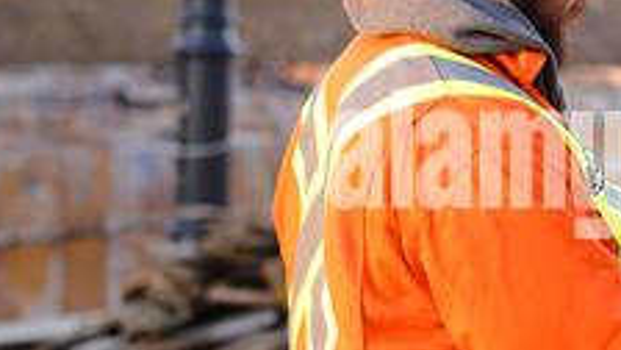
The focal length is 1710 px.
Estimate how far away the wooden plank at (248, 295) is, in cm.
776.8
